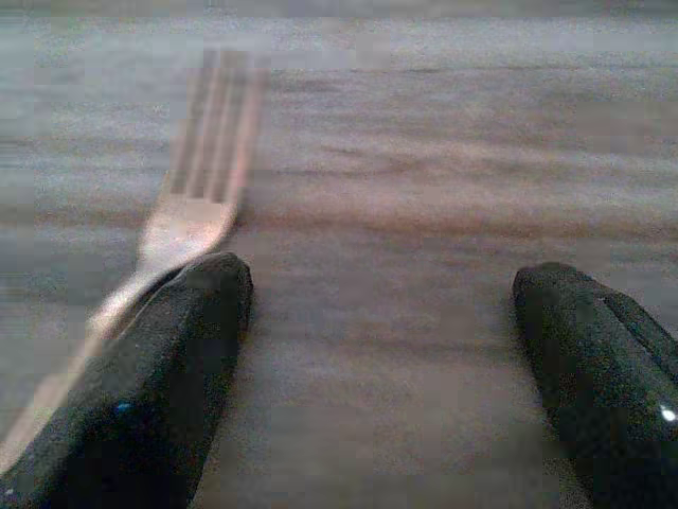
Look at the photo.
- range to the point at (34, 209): 5in
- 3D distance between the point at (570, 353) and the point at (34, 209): 5in
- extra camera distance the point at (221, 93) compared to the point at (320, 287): 2in
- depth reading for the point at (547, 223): 4in
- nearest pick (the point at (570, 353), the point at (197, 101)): the point at (570, 353)
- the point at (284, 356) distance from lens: 4in
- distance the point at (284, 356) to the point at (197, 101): 4in
